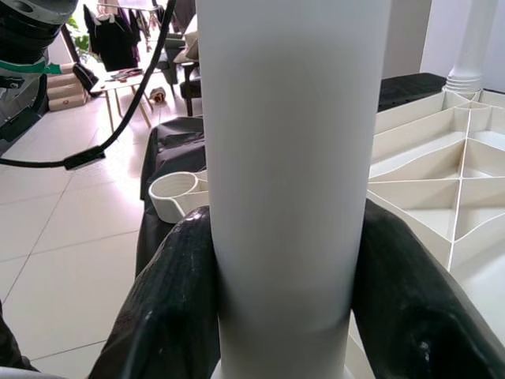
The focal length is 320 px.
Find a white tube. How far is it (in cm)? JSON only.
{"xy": [292, 67], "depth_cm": 5.3}
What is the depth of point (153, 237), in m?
0.266
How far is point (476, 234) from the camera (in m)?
0.214
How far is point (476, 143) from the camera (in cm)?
33.1
